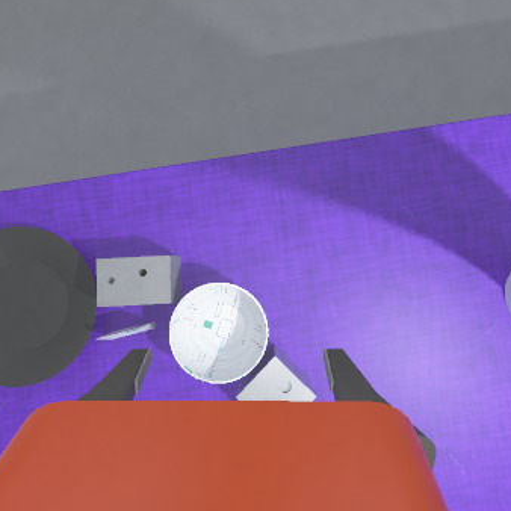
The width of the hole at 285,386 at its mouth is 1.4 centimetres.
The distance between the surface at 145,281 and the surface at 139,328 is 6.3 centimetres.
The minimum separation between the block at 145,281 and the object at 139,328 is 2.6 centimetres.
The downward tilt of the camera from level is 88°.
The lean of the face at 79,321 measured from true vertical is 71°.
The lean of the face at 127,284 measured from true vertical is 90°.
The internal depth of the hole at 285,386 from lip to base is 0.4 centimetres.
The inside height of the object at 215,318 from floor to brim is 5.7 centimetres.
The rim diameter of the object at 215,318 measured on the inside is 10.9 centimetres.
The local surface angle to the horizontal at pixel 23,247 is 19°.
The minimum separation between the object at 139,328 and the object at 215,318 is 3.4 centimetres.
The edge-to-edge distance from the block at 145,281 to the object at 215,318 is 0.7 centimetres.
